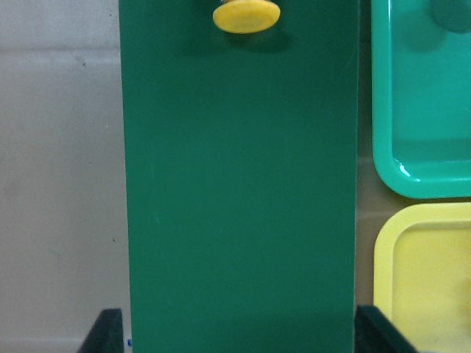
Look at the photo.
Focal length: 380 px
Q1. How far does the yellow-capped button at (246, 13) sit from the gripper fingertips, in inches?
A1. 6.3

